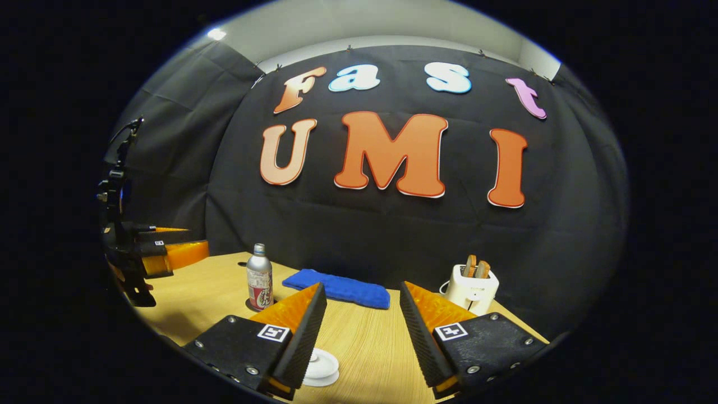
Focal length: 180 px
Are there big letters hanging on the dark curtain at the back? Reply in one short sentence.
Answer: Yes, large colourful letters are hanging on the dark curtain.
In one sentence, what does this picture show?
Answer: A fisheye view past two gripper fingers shows a wooden table with several household objects, in front of a black curtain decorated with large letters.
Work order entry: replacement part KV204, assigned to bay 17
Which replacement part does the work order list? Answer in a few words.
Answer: Part KV204
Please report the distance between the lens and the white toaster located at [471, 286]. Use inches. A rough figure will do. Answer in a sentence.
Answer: The estimated depth of the white toaster located at [471, 286] from the camera is 12 inches.
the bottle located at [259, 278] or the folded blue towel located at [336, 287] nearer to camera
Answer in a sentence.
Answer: From the camera's viewpoint, the closer of the bottle located at [259, 278] and the folded blue towel located at [336, 287] is the bottle.
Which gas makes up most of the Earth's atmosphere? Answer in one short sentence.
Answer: Nitrogen makes up most of the Earth's atmosphere.
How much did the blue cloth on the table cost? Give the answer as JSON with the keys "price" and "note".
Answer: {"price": null, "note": "The photo can't show what the cloth cost."}
